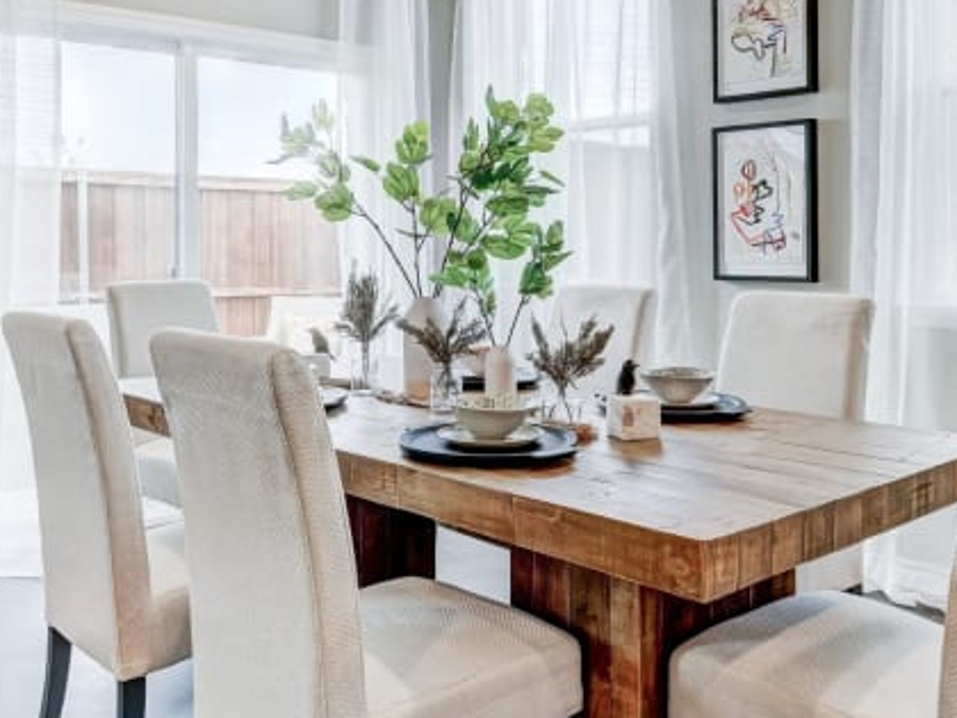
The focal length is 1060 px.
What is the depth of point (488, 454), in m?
1.815
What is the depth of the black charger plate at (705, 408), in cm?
223.0
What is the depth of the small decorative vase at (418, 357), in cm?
250.6
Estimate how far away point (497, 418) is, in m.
1.875
